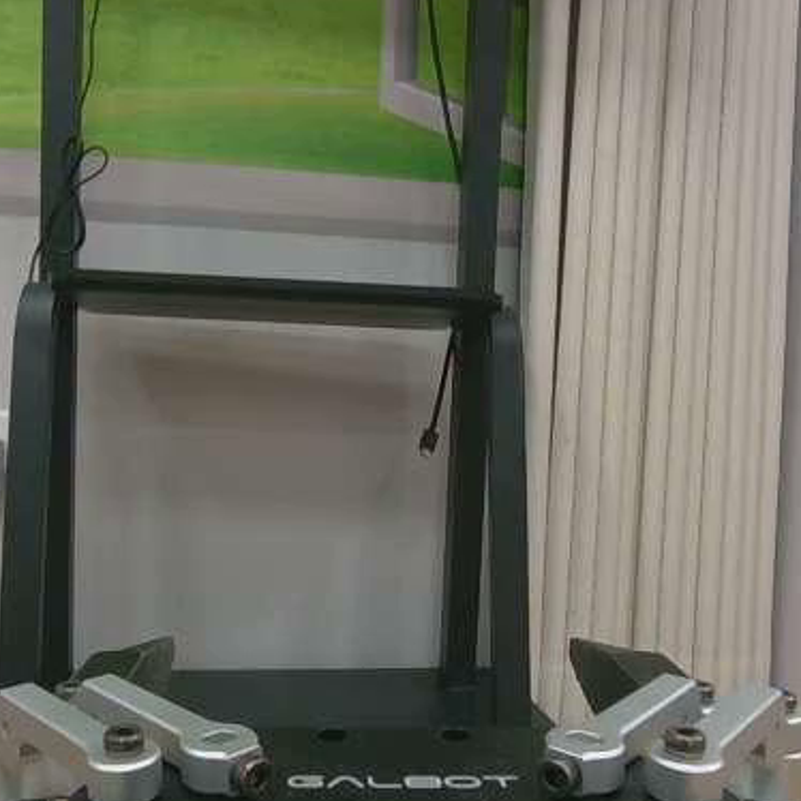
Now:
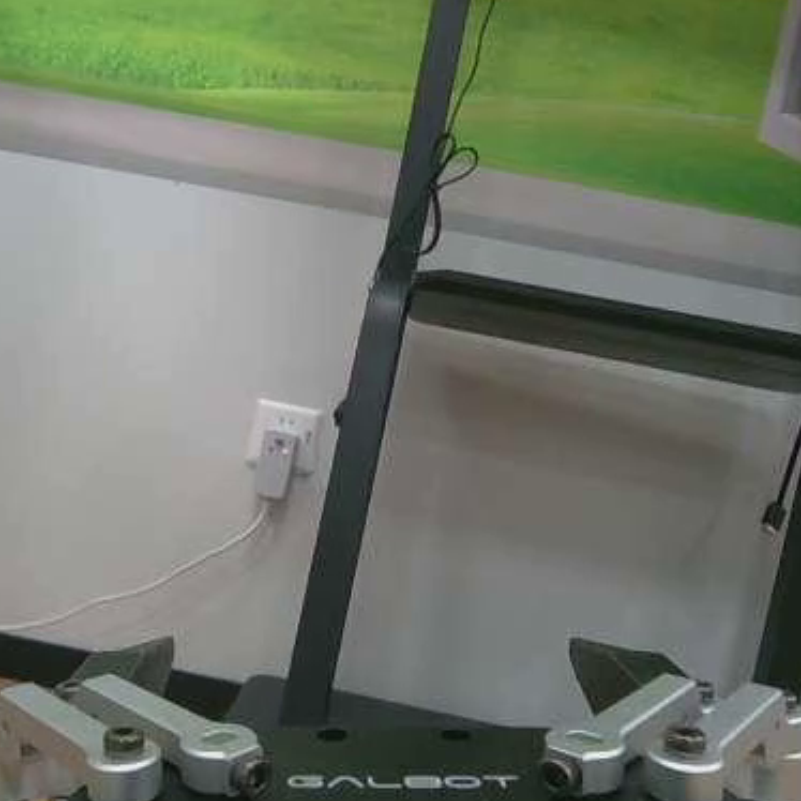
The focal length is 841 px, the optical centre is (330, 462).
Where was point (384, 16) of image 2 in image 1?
[10, 19]
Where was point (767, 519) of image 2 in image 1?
[424, 444]
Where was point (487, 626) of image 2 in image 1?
[216, 584]
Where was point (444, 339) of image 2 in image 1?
[125, 325]
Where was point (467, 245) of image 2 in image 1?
[132, 233]
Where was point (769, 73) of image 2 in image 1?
[380, 47]
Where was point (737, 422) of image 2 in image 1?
[405, 362]
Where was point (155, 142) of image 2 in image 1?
out of view
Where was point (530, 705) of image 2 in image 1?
[268, 647]
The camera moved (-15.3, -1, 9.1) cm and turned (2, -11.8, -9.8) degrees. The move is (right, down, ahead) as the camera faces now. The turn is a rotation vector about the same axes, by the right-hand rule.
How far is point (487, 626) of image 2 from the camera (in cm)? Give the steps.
In image 1: (216, 584)
Lens distortion: small
Without the rotation = (216, 584) rotated by (-2, 11.8, 9.8) degrees = (367, 606)
Disparity in x = 367 - 487 = -120 px
Pixels from centre = 367 - 330 = 37 px
Depth = (focal length · move right - pixels from centre · move ahead) / disparity = (841 · (-15.3) - 37 · 9.1) / (-120) = (-12867.3 - 336.7) / (-120) = -13204 / (-120) = 110.0 cm
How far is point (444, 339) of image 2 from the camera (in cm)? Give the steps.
In image 1: (125, 325)
Lens distortion: small
Without the rotation = (125, 325) rotated by (-2, 11.8, 9.8) degrees = (325, 341)
Disparity in x = 325 - 444 = -119 px
Pixels from centre = 325 - 330 = -5 px
Depth = (focal length · move right - pixels from centre · move ahead) / disparity = (841 · (-15.3) - (-5) · 9.1) / (-119) = (-12867.3 - (-45.5)) / (-119) = -12821.8 / (-119) = 107.7 cm
